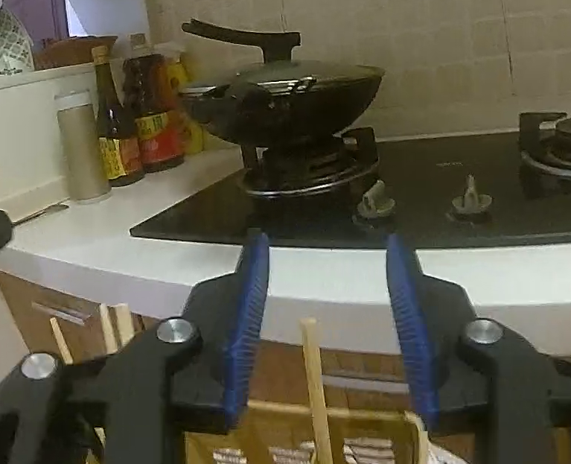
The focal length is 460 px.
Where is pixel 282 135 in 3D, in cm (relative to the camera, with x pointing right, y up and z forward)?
(-0.4, 12.4, 58.2)

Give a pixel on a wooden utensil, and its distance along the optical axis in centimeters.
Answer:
(318, 404), 19.3 centimeters

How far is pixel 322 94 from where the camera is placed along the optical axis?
1.750 feet

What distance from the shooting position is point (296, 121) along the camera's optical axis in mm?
559

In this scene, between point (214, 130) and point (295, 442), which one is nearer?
point (295, 442)

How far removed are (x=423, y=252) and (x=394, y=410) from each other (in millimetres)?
150

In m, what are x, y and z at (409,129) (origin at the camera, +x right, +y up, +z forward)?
(0.243, 0.197, 0.856)

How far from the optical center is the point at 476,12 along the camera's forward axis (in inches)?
27.79

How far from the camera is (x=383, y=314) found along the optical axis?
1.107ft

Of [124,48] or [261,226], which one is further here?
[124,48]

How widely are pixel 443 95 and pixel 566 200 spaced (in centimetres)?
46.2

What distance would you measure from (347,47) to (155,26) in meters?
0.507

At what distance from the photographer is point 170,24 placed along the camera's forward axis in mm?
1007

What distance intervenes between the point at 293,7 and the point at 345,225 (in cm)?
59.1

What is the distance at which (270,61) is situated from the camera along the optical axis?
63.5cm

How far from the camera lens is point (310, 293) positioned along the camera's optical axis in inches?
14.52

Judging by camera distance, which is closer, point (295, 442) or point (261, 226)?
point (295, 442)

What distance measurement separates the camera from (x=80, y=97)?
0.717 metres
